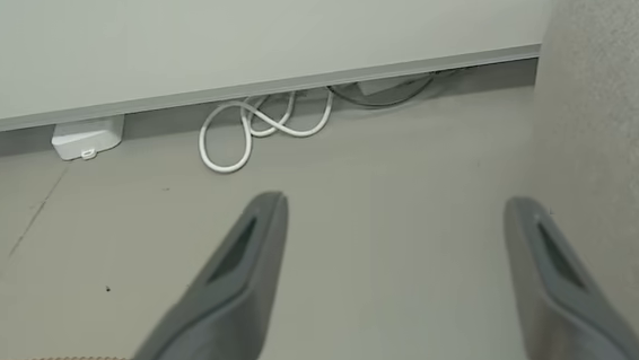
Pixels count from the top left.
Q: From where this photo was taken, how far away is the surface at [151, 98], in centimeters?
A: 82.1cm
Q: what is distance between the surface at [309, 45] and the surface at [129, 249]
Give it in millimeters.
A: 346mm
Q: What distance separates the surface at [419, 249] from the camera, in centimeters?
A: 60.9cm
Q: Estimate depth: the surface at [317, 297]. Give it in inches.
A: 23.5in
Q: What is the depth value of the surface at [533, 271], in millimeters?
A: 81mm
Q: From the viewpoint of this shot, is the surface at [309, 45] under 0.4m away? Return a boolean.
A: false
